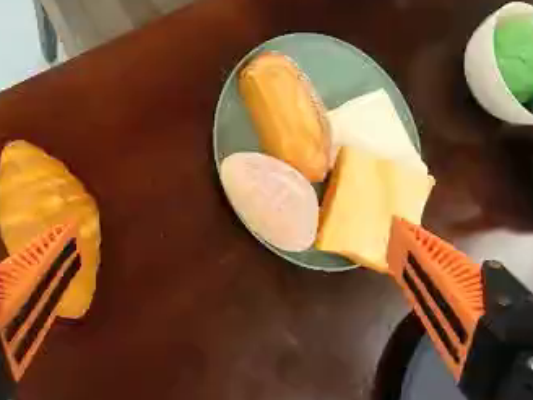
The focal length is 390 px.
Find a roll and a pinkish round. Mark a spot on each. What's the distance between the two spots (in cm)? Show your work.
Roll: at (285, 113), depth ≈ 36.4 cm
Pinkish round: at (268, 202), depth ≈ 33.8 cm
Difference across the image ≈ 8.2 cm
Depth difference = 36.4 − 33.8 = 2.6 cm
Distance = √(difference across the image² + depth difference²) = √(8.2² + 2.6²) = 8.6 cm
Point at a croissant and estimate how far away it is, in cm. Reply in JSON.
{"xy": [33, 192], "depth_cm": 28.9}
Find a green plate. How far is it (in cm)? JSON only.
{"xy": [320, 57], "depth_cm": 44.9}
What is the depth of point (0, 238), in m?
0.310
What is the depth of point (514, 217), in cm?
52.4
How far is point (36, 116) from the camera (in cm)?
33.8
